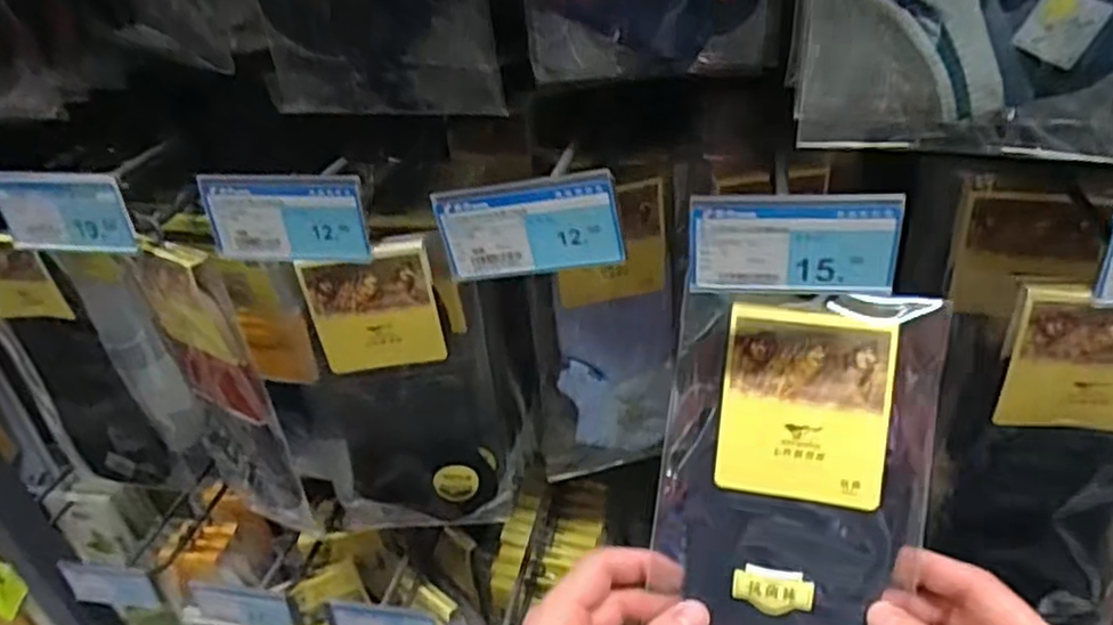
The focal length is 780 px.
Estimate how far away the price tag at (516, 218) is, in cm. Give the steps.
Opposite edges: (441, 238), (619, 212)
Actual span ~ 7.9 cm
Span in pixels = sqrt((619 - 441)**2 + (238 - 212)**2) = 180 px
Depth = focal length * actual span / span in pixels = 780 * 7.9 / 180 = 34.2 cm
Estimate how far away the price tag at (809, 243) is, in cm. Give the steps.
Opposite edges: (689, 243), (899, 243)
Actual span ~ 8.6 cm
Span in pixels = 899 - 689 = 210 px
Depth = focal length * actual span / span in pixels = 780 * 8.6 / 210 = 31.9 cm
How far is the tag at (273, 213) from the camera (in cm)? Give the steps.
Opposite edges: (207, 218), (365, 218)
Actual span ~ 7.6 cm
Span in pixels = 365 - 207 = 158 px
Depth = focal length * actual span / span in pixels = 780 * 7.6 / 158 = 37.5 cm
